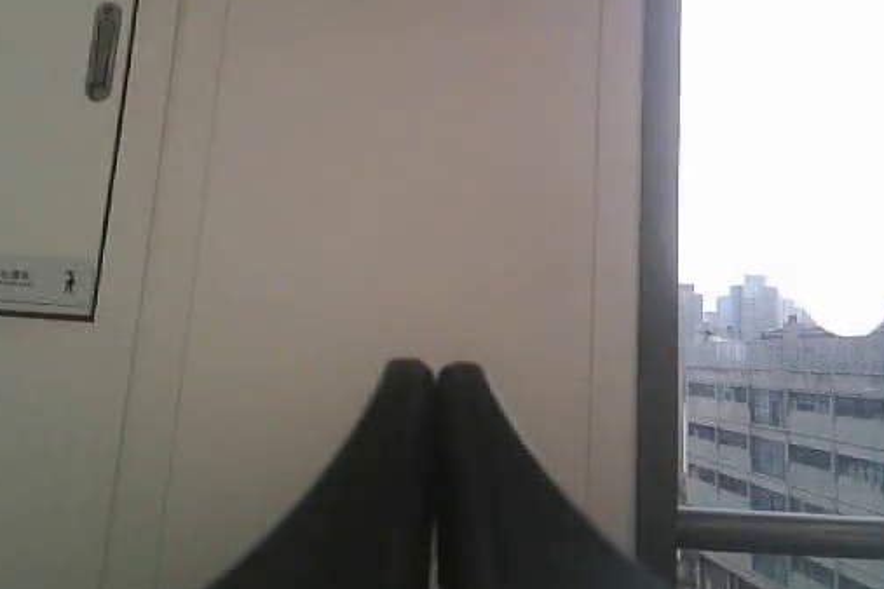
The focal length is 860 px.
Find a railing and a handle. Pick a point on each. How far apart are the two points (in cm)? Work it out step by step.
Railing: pixel (836, 532), depth ≈ 118.6 cm
Handle: pixel (103, 51), depth ≈ 110.9 cm
Gap in the image plane ≈ 116.8 cm
Depth gap = 118.6 − 110.9 = 7.7 cm
Total distance = √(gap in the image plane² + depth gap²) = √(116.8² + 7.7²) = 117.1 cm
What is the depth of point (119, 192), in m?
1.09
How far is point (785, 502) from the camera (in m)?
1.23
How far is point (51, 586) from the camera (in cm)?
102.5
